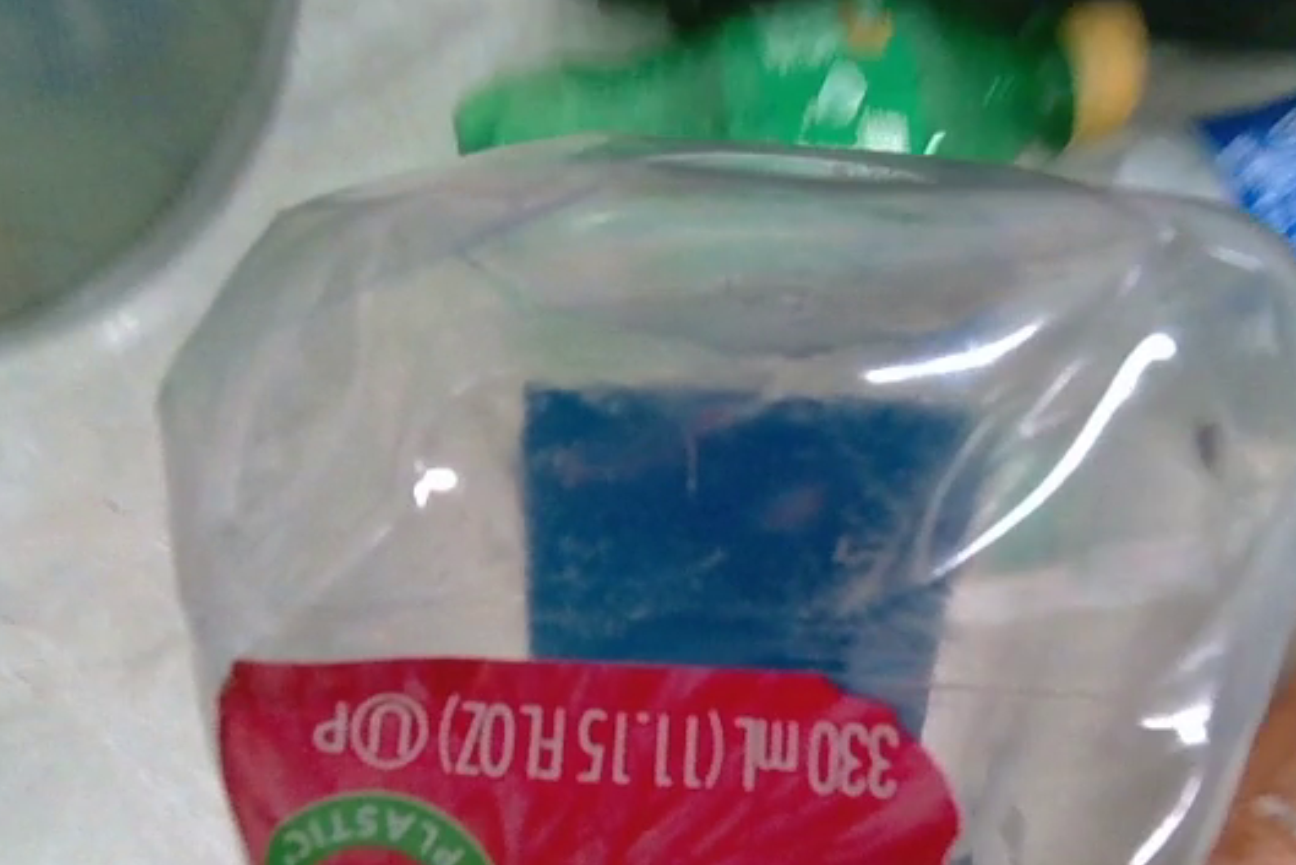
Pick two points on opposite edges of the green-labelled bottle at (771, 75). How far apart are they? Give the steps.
True size ≈ 14.2 cm
Opposite edges: (533, 72), (1143, 81)
Apparent size = sqrt((1143 - 533)^2 + (81 - 72)^2) = 610 px
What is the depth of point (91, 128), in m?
0.20
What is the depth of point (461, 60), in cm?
25.7
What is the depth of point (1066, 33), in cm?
22.3
